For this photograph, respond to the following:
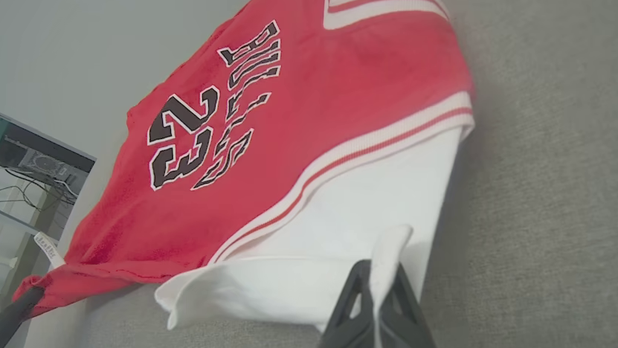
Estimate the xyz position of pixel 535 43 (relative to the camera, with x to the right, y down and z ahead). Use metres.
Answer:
(0.090, -0.053, 0.143)

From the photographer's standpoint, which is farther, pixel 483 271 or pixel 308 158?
pixel 308 158

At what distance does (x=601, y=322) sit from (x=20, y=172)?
188.2cm

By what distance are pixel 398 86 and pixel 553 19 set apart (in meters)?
0.07

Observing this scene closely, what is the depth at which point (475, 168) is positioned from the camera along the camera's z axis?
139 millimetres

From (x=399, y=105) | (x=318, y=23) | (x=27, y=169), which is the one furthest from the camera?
(x=27, y=169)

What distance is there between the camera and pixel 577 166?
0.11 metres

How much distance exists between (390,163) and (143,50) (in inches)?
36.26

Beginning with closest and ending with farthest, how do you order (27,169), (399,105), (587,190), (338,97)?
1. (587,190)
2. (399,105)
3. (338,97)
4. (27,169)

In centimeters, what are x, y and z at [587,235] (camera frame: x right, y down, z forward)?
(8.5, 1.8, 9.9)

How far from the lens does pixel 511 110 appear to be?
0.14 metres

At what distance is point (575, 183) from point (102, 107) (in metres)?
1.19

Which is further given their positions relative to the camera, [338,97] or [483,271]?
[338,97]

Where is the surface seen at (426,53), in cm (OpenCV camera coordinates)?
(5.2, -5.4, 16.8)

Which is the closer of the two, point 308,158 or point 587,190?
point 587,190

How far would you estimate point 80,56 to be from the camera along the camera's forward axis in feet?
3.22

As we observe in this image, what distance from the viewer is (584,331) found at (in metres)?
0.09

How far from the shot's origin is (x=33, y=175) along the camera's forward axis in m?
1.59

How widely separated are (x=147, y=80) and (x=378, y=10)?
91.8cm

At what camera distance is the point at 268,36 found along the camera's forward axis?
1.020 feet

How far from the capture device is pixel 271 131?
9.32 inches

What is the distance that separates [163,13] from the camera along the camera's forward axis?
861 mm

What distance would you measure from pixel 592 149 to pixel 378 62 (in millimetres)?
107
